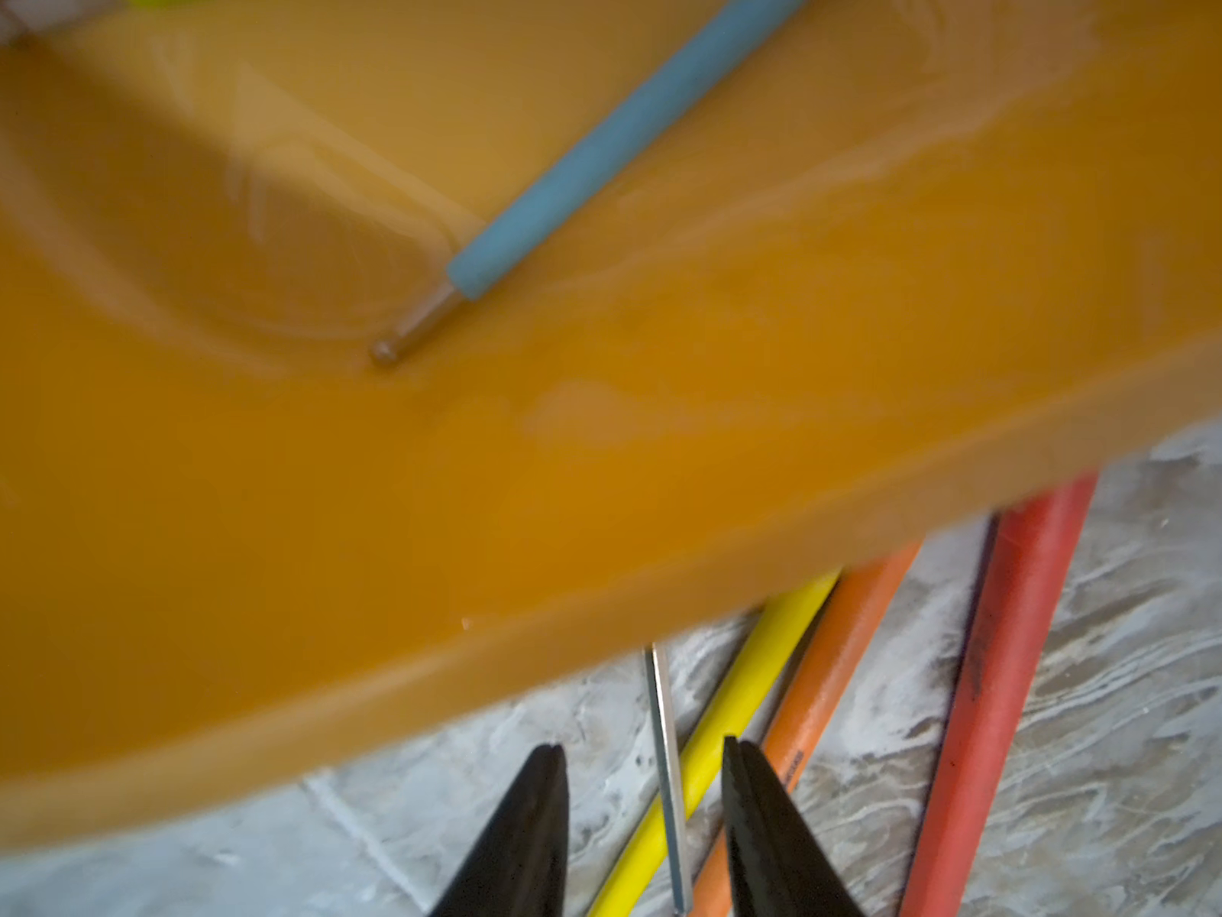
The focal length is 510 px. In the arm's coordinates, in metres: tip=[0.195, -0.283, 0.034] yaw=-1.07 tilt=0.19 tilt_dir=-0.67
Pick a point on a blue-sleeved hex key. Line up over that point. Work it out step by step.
Blue-sleeved hex key: pixel (597, 159)
Spot straight below the gripper: (631, 668)
Gap right in the image ≈ -0.004 m
Gap up in the image ≈ 0.095 m
Image right, in the arm's axes = (cos(yaw), sin(yaw)) = (cos(-1.07), sin(-1.07)) = (0.480, -0.877)
Image up, in the arm's axes = (-sin(yaw), cos(yaw)) = (0.877, 0.480)
Move = gap right * image right + gap up * image up = -0.004 * (0.480, -0.877) + 0.095 * (0.877, 0.480) = (0.081, 0.049) m
Target = tip + move = (0.195, -0.283) + (0.081, 0.049) = (0.276, -0.234) m
Length of the move = sqrt(0.081^2 + 0.049^2) = 0.095 m
Lined up before the move (within 0.02 m)? 0.095 >= 0.02, so no
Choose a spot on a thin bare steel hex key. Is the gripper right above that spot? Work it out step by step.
Thin bare steel hex key: pixel (669, 795)
Spot straight below the gripper: (631, 668)
Gap right in the image ≈ 0.007 m
Gap up in the image ≈ -0.030 m
Image right, in the arm's axes = (cos(yaw), sin(yaw)) = (cos(-1.07), sin(-1.07)) = (0.480, -0.877)
Image up, in the arm's axes = (-sin(yaw), cos(yaw)) = (0.877, 0.480)
Move = gap right * image right + gap up * image up = 0.007 * (0.480, -0.877) + (-0.030) * (0.877, 0.480) = (-0.023, -0.021) m
Target = tip + move = (0.195, -0.283) + (-0.023, -0.021) = (0.172, -0.304) m
Length of the move = sqrt((-0.023)^2 + (-0.021)^2) = 0.031 m
Lined up (within 0.02 m)? 0.031 >= 0.02, so no
